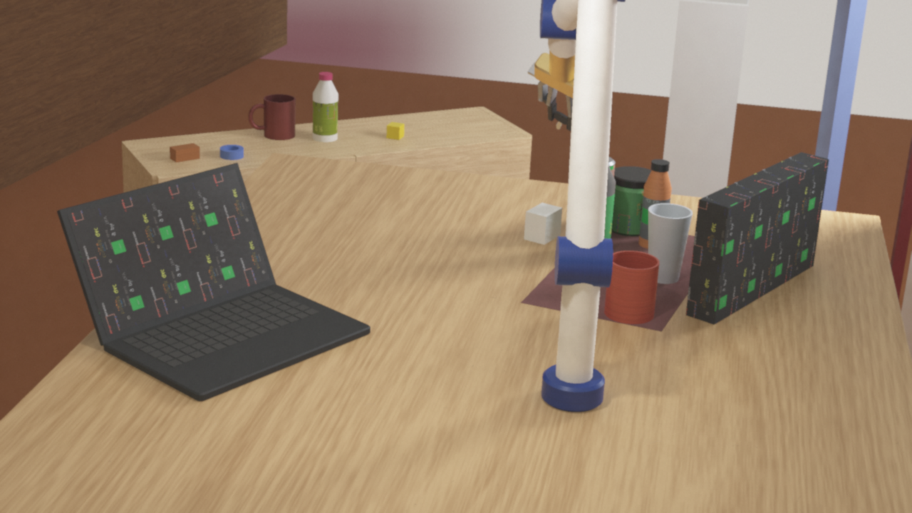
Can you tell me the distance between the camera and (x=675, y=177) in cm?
401.4

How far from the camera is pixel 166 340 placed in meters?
2.02

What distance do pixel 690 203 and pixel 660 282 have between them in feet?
1.30

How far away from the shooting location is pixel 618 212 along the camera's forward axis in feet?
8.17

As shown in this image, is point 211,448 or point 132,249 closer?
point 211,448

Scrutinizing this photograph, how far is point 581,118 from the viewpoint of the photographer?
1827 millimetres

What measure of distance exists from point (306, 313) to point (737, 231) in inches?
25.12

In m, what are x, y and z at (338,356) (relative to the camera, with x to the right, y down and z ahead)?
(-0.161, 0.138, 2.024)

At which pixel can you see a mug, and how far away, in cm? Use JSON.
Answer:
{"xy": [632, 288], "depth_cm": 214.6}

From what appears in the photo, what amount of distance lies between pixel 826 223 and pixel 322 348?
1041 millimetres

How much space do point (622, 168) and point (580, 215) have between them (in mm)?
706

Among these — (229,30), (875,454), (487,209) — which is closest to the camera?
(875,454)

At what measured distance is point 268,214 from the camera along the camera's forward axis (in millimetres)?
2523

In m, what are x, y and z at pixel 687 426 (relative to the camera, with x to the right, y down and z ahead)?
(0.296, 0.217, 1.882)

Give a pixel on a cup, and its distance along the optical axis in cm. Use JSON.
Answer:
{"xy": [668, 238], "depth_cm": 228.0}

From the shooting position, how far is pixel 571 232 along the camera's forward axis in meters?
1.85

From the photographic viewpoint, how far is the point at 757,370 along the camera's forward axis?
2.04 metres

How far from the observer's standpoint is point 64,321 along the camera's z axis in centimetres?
426.3

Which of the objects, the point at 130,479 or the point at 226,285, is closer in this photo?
the point at 130,479
